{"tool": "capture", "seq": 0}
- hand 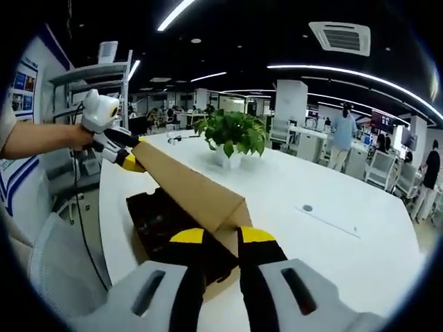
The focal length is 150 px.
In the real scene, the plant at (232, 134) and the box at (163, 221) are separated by 46.9 cm, point to point.
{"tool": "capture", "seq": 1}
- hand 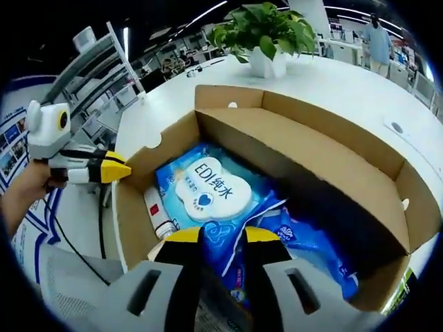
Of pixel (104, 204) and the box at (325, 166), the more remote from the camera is pixel (104, 204).
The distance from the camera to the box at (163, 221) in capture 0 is 33.5 cm.
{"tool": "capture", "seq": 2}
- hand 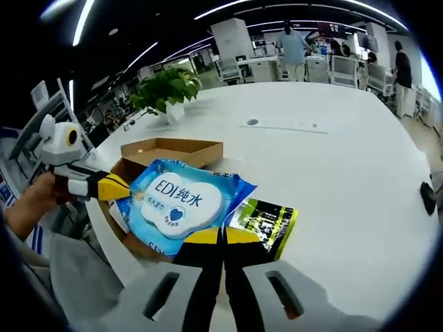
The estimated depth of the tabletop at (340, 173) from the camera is 23.9 cm.
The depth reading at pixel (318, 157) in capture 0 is 274.1 cm.
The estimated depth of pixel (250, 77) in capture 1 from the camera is 49.1 cm.
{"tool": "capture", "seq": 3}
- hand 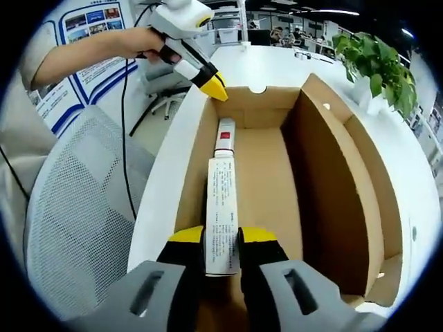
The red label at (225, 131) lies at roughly 23.1 cm from the camera.
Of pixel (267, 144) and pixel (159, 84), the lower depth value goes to pixel (267, 144).
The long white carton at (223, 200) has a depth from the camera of 12.7 cm.
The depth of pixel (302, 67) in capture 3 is 54.5 cm.
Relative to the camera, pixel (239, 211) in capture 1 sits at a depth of 13.2 cm.
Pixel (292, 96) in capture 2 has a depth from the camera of 57.5 cm.
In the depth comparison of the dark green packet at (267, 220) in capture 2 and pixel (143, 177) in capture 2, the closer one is pixel (143, 177) in capture 2.
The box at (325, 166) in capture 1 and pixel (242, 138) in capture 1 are 8.1 cm apart.
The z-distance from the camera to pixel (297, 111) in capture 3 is 21.1 cm.
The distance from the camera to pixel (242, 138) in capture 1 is 13.9 cm.
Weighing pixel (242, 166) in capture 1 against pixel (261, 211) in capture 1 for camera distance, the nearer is pixel (261, 211) in capture 1.
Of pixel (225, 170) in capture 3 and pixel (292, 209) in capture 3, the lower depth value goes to pixel (225, 170) in capture 3.
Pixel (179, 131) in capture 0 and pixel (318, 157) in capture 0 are 285.4 cm apart.
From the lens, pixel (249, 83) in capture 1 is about 45.1 cm away.
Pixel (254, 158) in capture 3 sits 22.8 cm from the camera.
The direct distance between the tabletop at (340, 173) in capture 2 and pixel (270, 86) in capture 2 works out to 70.0 cm.
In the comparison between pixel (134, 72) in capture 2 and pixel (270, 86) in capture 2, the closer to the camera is pixel (270, 86) in capture 2.
